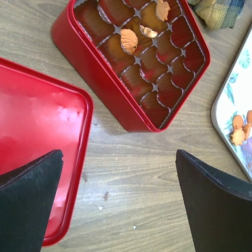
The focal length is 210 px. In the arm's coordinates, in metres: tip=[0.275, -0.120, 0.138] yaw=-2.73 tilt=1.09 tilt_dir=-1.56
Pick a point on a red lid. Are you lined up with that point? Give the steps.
Red lid: pixel (10, 120)
Spot straight below the gripper: (60, 150)
Gap right in the image ≈ -0.055 m
Gap up in the image ≈ 0.033 m
Image right, in the arm's axes = (cos(yaw), sin(yaw)) = (cos(-2.73), sin(-2.73)) = (-0.916, -0.400)
Image up, in the arm's axes = (-sin(yaw), cos(yaw)) = (0.400, -0.916)
Move = gap right × image right + gap up × image up = -0.055 × (-0.916, -0.400) + 0.033 × (0.400, -0.916) = (0.064, -0.008) m
Target = tip + move = (0.275, -0.120) + (0.064, -0.008) = (0.339, -0.128) m
Length of the move = √(0.064² + (-0.008)²) = 0.064 m
Lined up (within 0.02 m)? 0.064 ≥ 0.02, so no
